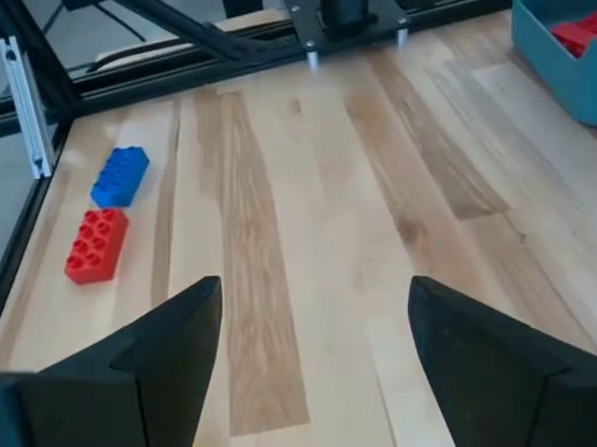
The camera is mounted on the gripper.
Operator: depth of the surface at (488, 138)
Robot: It's about 35.0 cm away.
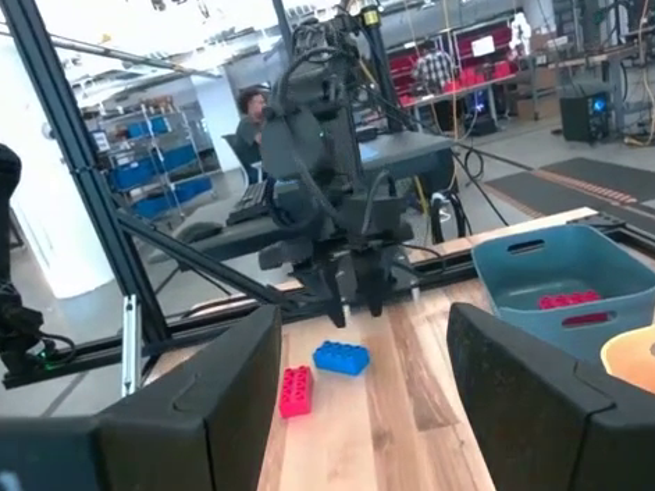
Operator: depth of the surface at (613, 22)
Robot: It's about 421.8 cm away.
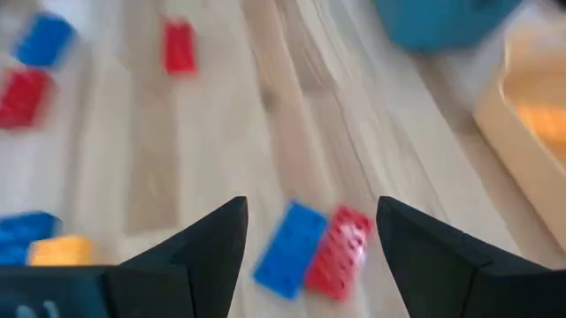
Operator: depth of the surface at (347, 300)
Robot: It's about 20.6 cm away.
